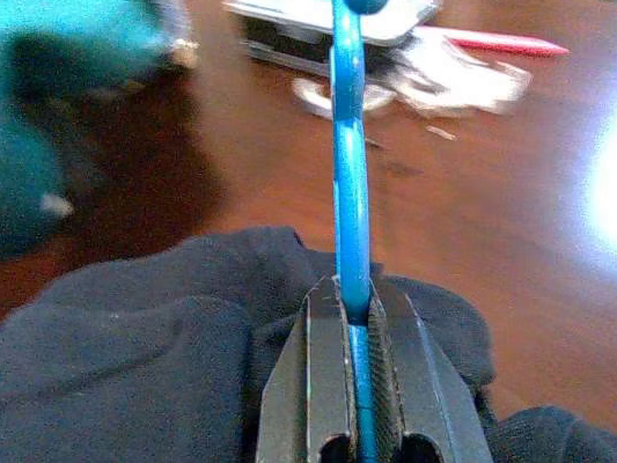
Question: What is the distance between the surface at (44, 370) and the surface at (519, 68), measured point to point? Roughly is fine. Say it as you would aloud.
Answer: Sixteen inches

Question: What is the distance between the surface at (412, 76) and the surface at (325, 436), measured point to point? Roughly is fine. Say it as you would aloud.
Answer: Fourteen inches

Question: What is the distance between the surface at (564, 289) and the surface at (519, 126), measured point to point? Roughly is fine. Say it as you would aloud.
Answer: Six inches

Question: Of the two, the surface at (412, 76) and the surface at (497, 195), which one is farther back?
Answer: The surface at (412, 76)

